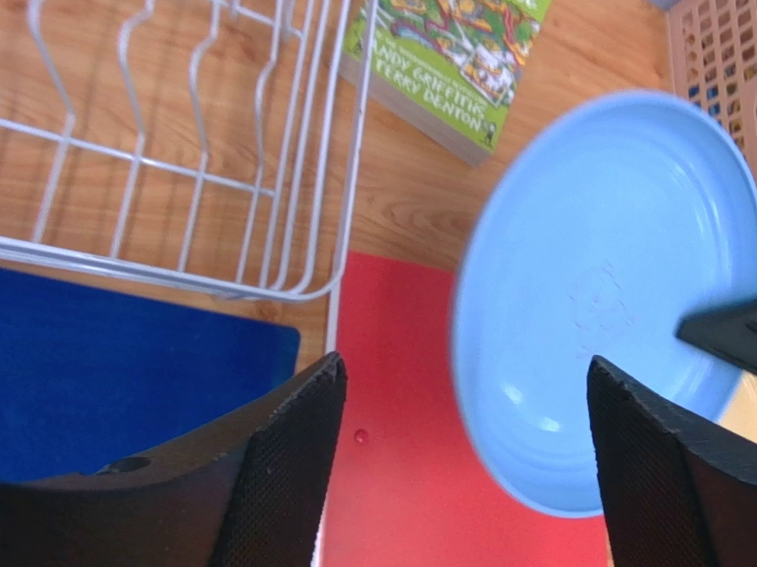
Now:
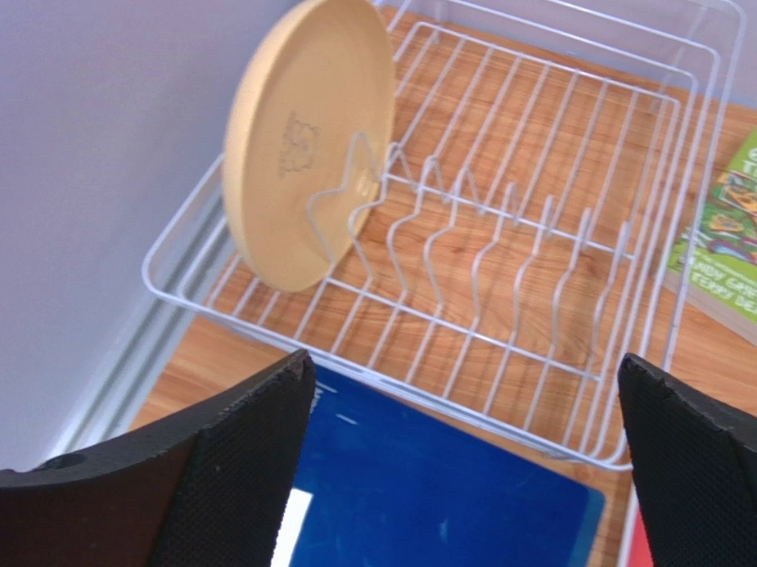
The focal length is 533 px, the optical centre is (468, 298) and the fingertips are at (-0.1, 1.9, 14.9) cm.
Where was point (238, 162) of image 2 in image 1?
out of view
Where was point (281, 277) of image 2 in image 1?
out of view
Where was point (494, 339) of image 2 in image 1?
[114, 149]
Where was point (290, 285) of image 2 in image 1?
out of view
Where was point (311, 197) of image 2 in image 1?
out of view
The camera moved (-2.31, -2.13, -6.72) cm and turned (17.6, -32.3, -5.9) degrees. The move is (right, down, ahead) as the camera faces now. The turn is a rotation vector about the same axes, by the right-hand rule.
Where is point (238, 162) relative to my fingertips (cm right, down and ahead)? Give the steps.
Match in image 1: out of view, so can't triangulate
Depth by eye ≈ 27.1 cm
Right of the camera = (x − centre x) × depth ÷ focal length = (238 − 468) × 27.1 ÷ 533 = -11.7 cm
Down from the camera = (y − centre y) × depth ÷ focal length = (162 − 298) × 27.1 ÷ 533 = -6.9 cm
Offset = (right, down, depth) − fingertips = (-11.7, -6.9, 27.1) − (-0.1, 1.9, 14.9) = (-11.6, -8.8, 12.2) cm
Between the fingers? no
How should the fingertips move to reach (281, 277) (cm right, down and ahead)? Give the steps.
Match in image 1: out of view, so can't triangulate
Depth by eye ≈ 35.4 cm
Right of the camera = (x − centre x) × depth ÷ focal length = (281 − 468) × 35.4 ÷ 533 = -12.4 cm
Down from the camera = (y − centre y) × depth ÷ focal length = (277 − 298) × 35.4 ÷ 533 = -1.4 cm
Offset = (right, down, depth) − fingertips = (-12.4, -1.4, 35.4) − (-0.1, 1.9, 14.9) = (-12.3, -3.3, 20.5) cm
Between the fingers? no
